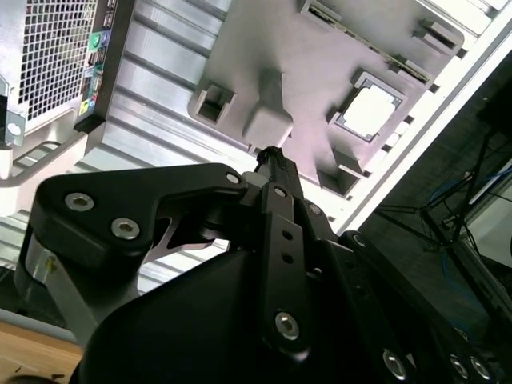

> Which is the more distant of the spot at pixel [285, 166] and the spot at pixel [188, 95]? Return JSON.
{"answer": "spot at pixel [188, 95]"}
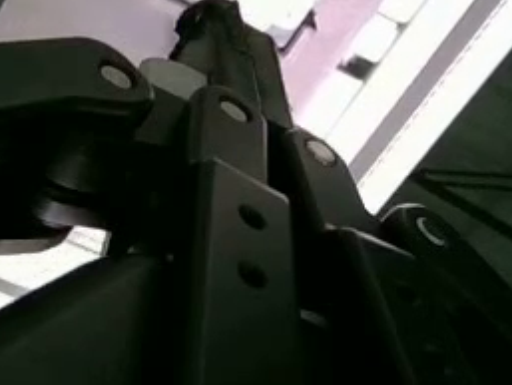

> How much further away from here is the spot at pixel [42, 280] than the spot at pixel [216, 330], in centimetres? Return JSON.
{"answer_cm": 25.7}
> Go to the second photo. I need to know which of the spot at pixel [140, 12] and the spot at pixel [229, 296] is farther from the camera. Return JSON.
{"answer": "spot at pixel [140, 12]"}
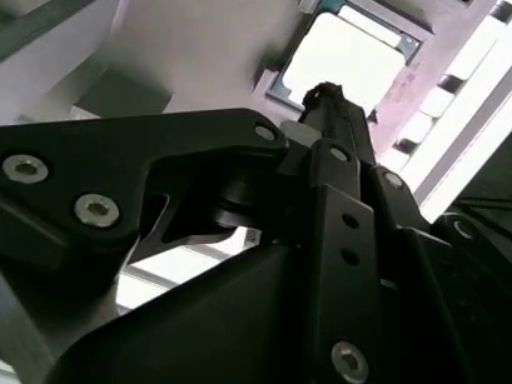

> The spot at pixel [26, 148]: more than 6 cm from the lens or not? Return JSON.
{"answer": true}
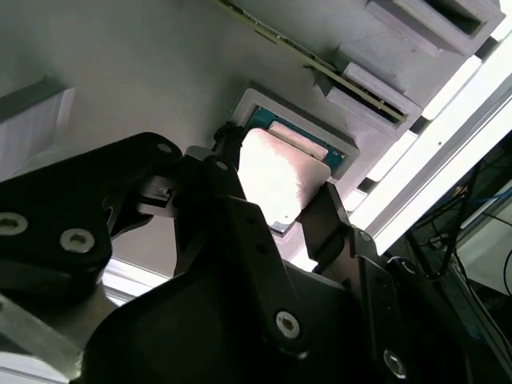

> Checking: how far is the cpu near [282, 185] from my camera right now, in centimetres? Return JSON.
{"answer_cm": 14.9}
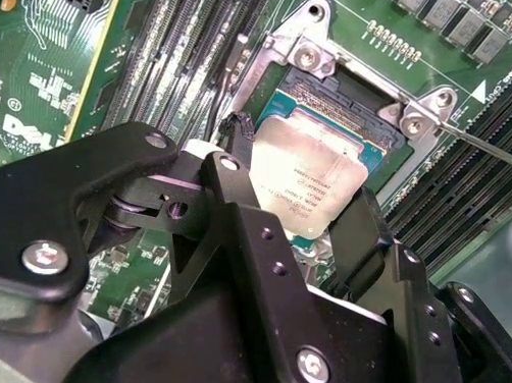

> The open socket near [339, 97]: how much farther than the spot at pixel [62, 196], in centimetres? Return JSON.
{"answer_cm": 7.0}
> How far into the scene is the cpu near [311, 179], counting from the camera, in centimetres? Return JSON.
{"answer_cm": 14.9}
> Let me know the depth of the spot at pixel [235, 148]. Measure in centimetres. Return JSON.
{"answer_cm": 12.9}
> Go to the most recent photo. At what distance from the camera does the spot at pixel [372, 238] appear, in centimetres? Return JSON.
{"answer_cm": 13.2}
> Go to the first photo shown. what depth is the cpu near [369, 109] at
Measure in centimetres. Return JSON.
{"answer_cm": 33.2}
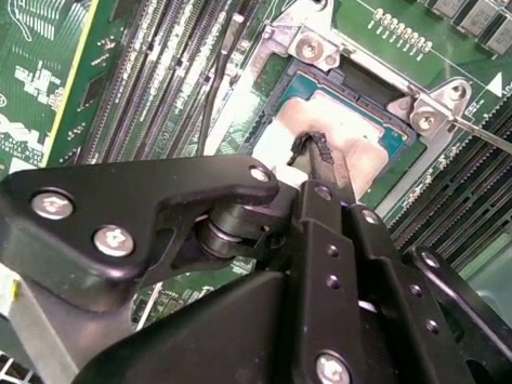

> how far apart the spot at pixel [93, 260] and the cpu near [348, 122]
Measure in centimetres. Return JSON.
{"answer_cm": 10.2}
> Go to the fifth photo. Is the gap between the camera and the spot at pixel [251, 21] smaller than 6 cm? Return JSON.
{"answer": false}
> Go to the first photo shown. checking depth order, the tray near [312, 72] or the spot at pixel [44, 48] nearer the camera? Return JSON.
{"answer": "spot at pixel [44, 48]"}
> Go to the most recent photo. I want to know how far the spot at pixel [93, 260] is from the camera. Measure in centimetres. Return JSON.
{"answer_cm": 6.8}
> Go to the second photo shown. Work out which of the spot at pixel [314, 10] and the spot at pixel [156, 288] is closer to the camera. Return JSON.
{"answer": "spot at pixel [156, 288]"}
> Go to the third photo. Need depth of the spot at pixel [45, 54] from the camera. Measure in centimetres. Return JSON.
{"answer_cm": 16.2}
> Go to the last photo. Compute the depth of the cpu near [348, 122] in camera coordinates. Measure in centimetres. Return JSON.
{"answer_cm": 14.6}
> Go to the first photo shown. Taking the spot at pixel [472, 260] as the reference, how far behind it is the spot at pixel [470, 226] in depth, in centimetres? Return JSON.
{"answer_cm": 27.6}
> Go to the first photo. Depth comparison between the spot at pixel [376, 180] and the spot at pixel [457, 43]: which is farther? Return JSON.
{"answer": "spot at pixel [376, 180]"}
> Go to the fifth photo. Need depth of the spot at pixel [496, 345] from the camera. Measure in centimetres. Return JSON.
{"answer_cm": 9.8}
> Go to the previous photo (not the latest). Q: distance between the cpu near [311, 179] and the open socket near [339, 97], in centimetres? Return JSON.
{"answer_cm": 3.2}
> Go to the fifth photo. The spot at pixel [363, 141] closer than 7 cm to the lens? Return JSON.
{"answer": false}
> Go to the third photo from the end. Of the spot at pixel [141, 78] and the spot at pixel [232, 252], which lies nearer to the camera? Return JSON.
{"answer": "spot at pixel [232, 252]"}
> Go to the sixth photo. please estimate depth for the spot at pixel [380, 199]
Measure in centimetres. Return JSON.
{"answer_cm": 16.6}
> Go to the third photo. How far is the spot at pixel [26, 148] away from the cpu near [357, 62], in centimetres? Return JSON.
{"answer_cm": 15.4}
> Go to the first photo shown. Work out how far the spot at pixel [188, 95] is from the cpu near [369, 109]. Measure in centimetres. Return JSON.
{"answer_cm": 19.8}
